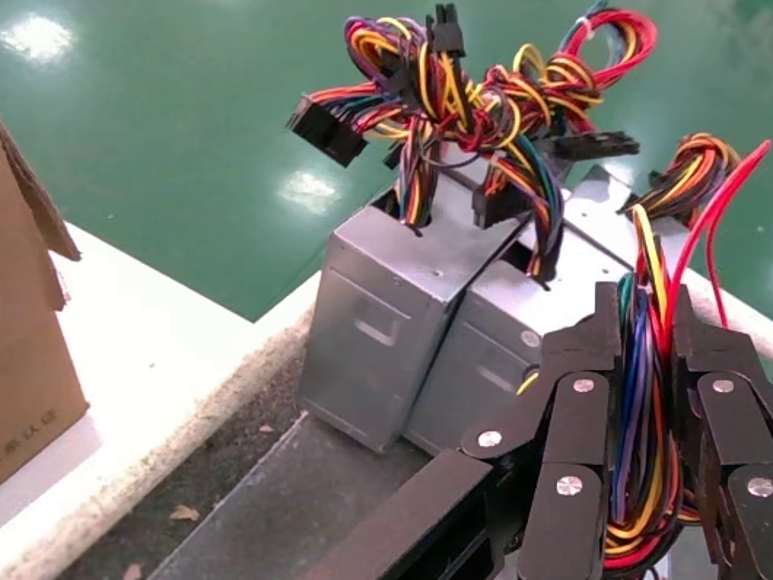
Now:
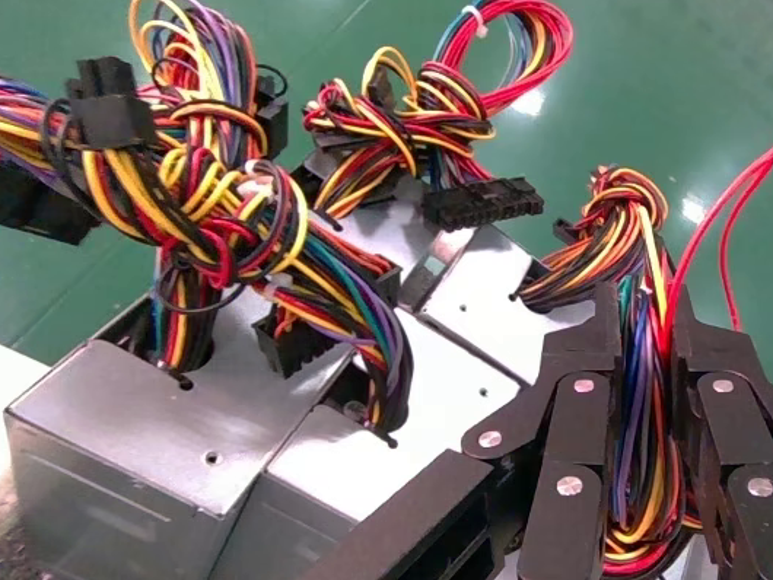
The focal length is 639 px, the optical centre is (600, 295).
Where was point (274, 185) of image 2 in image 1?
[480, 91]
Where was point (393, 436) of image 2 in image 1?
[547, 284]
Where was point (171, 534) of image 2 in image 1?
[407, 333]
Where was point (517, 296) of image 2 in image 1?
[621, 212]
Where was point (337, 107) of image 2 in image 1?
[499, 80]
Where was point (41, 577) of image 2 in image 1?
[301, 414]
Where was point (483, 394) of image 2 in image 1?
[602, 271]
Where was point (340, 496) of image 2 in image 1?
[511, 307]
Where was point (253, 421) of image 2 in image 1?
[457, 257]
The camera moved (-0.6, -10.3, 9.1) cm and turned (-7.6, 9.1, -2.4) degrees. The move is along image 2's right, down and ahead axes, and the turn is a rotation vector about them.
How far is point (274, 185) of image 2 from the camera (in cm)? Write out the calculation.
Same point in image 1: (480, 91)
Lens distortion: small
With the camera's turn undone = (480, 91) rotated by (7.6, -9.1, 2.4) degrees = (372, -27)
Shift in y = -27 - 185 = -212 px
Pixels from centre = -27 - 295 = -322 px
Depth = (focal length × move down - pixels from centre × move ahead) / shift = (639 × (-10.3) - (-322) × 9.1) / (-212) = (-6581.7 - (-2930.2)) / (-212) = -3651.5 / (-212) = 17.2 cm
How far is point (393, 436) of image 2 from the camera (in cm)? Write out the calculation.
Same point in image 1: (547, 284)
Lens distortion: small
With the camera's turn undone = (547, 284) rotated by (7.6, -9.1, 2.4) degrees = (444, 192)
Shift in y = 192 - 436 = -244 px
Pixels from centre = 192 - 295 = -103 px
Depth = (focal length × move down - pixels from centre × move ahead) / shift = (639 × (-10.3) - (-103) × 9.1) / (-244) = (-6581.7 - (-937.3)) / (-244) = -5644.4 / (-244) = 23.1 cm
